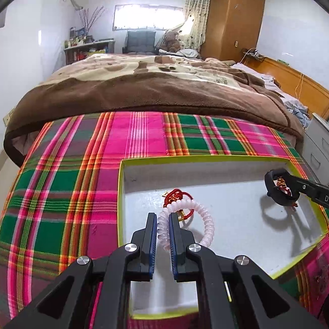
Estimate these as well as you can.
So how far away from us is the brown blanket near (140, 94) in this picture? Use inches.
22.0 inches
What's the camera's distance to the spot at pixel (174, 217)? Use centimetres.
11.1 centimetres
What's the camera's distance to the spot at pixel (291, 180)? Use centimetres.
16.9 centimetres
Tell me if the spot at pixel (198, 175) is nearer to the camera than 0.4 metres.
Yes
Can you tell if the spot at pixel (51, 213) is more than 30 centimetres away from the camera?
No
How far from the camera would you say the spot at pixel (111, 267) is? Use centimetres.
5.7 centimetres
